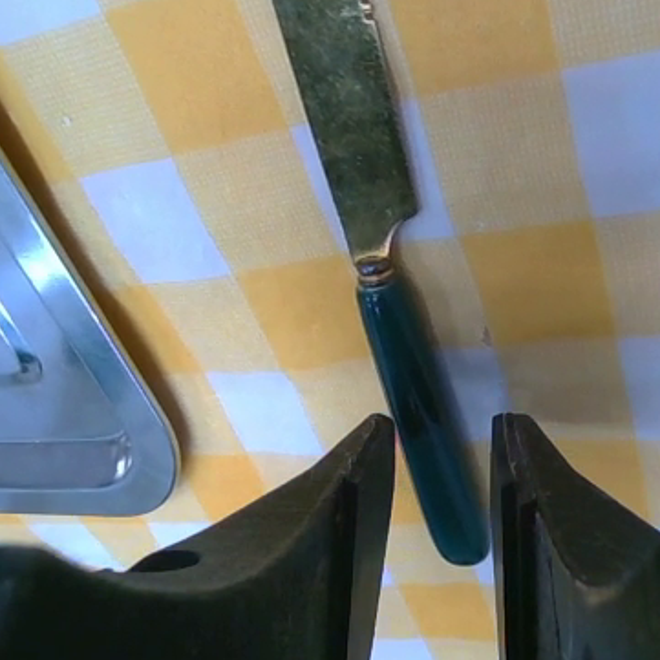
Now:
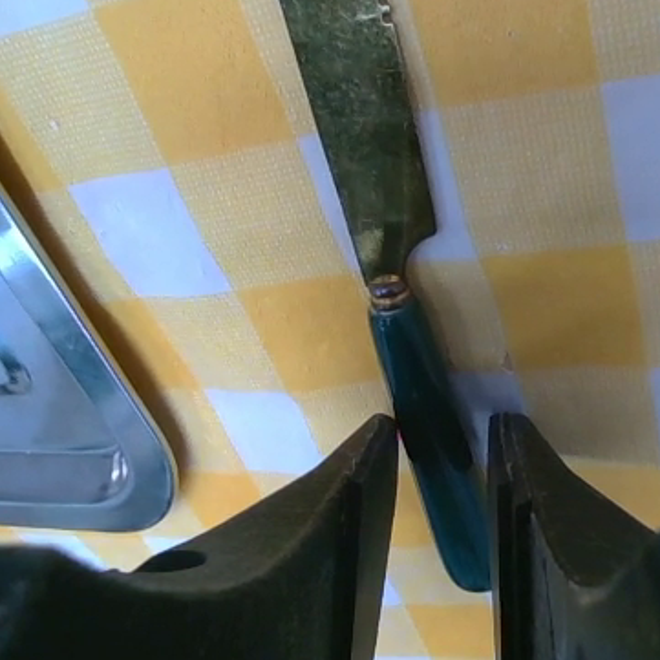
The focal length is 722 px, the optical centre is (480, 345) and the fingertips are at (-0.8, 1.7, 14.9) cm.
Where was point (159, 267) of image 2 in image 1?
[164, 254]
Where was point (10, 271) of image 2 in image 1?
[28, 265]
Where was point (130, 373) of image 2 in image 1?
[137, 360]
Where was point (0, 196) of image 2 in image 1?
[20, 191]
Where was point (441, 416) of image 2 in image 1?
[426, 391]
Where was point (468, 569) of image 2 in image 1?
[457, 545]
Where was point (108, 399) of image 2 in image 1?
[117, 385]
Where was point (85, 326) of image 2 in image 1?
[96, 315]
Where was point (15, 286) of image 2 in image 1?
[33, 278]
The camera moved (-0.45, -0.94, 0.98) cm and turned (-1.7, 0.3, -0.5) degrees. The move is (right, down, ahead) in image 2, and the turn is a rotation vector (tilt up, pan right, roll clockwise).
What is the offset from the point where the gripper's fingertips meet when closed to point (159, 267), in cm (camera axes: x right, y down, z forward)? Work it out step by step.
Match in image 1: (164, 254)
Lens distortion: small
With the camera's turn undone = (164, 254) rotated by (1.7, -0.3, 0.5) degrees = (159, 229)
Disparity in y = 229 - 267 = -38 px
Pixels from centre = 229 - 345 = -116 px
Depth = (focal length × move down - pixels from centre × move ahead) / disparity = (722 × (-0.94) - (-116) × 0.98) / (-38) = (-678.68 - (-113.68)) / (-38) = -565 / (-38) = 14.9 cm
Right of the camera = (x - centre x) × depth / focal length = (159 - 480) × 14.9 / 722 = -6.6 cm
Down from the camera = (y - centre y) × depth / focal length = (267 - 345) × 14.9 / 722 = -1.6 cm
Offset = (right, down, depth) - fingertips = (-6.6, -1.6, 14.9) - (-0.8, 1.7, 14.9) = (-5.8, -3.3, 0.0) cm
Between the fingers? no
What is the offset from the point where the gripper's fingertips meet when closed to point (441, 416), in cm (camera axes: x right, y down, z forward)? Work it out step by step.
Match in image 1: (426, 391)
Lens distortion: small
With the camera's turn undone = (426, 391) rotated by (1.7, -0.3, 0.5) degrees = (422, 369)
Disparity in y = 369 - 416 = -47 px
Pixels from centre = 369 - 345 = 24 px
Depth = (focal length × move down - pixels from centre × move ahead) / disparity = (722 × (-0.94) - 24 × 0.98) / (-47) = (-678.68 - 23.52) / (-47) = -702.2 / (-47) = 14.9 cm
Right of the camera = (x - centre x) × depth / focal length = (441 - 480) × 14.9 / 722 = -0.8 cm
Down from the camera = (y - centre y) × depth / focal length = (416 - 345) × 14.9 / 722 = 1.5 cm
Offset = (right, down, depth) - fingertips = (-0.8, 1.5, 14.9) - (-0.8, 1.7, 14.9) = (0.0, -0.2, 0.0) cm
Between the fingers? yes
